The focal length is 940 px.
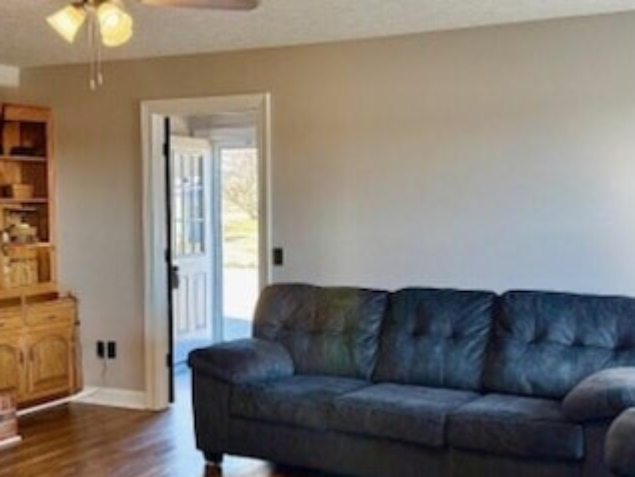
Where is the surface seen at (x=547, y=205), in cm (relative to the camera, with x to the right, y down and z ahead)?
(122, -17, 504)

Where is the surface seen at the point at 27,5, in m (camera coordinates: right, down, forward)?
(-1.37, -1.10, 4.42)

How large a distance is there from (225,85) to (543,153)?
205 centimetres

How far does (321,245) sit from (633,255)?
5.91 feet

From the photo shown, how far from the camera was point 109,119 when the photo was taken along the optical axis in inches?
251

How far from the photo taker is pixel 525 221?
5.10 m

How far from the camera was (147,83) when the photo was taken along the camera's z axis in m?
6.20

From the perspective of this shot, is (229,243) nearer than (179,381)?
No

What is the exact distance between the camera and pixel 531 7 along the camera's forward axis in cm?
463

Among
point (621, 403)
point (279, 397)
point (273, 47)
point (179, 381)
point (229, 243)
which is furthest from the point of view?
point (229, 243)

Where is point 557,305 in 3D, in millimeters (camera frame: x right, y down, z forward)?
(1195, 335, 4698)

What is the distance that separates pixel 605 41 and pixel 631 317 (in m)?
1.43

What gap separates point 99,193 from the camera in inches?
254

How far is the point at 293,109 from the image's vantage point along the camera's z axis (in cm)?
573

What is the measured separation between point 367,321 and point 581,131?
4.94 feet

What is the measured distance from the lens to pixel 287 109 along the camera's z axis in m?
5.75

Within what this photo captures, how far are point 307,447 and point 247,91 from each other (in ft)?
7.68

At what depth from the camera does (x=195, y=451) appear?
17.1 ft

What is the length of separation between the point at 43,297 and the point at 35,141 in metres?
1.08

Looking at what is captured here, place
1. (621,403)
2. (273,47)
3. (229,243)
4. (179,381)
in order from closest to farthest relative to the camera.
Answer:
(621,403), (273,47), (179,381), (229,243)

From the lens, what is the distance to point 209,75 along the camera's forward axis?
235 inches

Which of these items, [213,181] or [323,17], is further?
[213,181]

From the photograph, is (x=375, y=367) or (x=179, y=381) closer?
(x=375, y=367)
